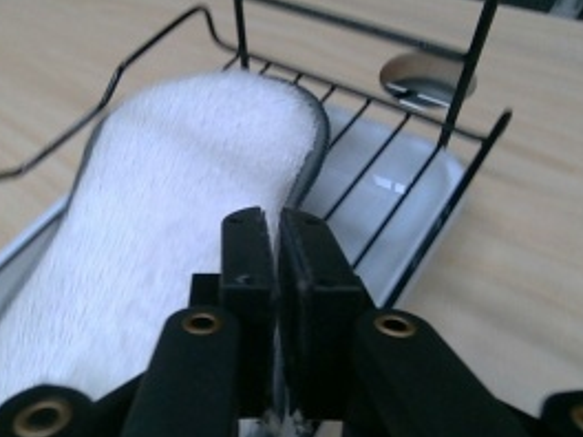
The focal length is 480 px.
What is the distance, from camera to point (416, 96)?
0.868 ft

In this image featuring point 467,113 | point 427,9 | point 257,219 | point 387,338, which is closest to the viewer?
point 387,338

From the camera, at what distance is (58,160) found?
0.795 ft

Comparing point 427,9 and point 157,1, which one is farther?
point 157,1

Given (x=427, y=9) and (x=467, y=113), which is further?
(x=427, y=9)

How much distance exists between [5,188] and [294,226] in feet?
0.66

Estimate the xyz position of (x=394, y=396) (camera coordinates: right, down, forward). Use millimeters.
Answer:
(12, 21, 59)

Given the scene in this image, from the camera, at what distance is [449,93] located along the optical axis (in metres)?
0.26

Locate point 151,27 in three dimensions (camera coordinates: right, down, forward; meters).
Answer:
(-0.095, -0.130, 0.314)

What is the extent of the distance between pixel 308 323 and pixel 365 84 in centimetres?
21.6

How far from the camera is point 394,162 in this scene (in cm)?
20.8

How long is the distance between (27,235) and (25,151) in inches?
3.20

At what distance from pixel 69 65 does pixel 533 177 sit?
0.27 metres

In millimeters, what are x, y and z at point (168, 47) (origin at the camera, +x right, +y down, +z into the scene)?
(-78, -110, 298)

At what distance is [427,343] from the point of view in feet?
0.23

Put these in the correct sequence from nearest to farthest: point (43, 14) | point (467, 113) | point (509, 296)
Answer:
1. point (509, 296)
2. point (467, 113)
3. point (43, 14)

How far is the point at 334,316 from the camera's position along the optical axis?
75mm

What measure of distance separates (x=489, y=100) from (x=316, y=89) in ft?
0.28

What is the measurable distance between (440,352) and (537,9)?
1635 mm

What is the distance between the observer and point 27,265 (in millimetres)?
185

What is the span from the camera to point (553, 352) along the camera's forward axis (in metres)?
0.18

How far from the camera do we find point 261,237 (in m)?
0.09
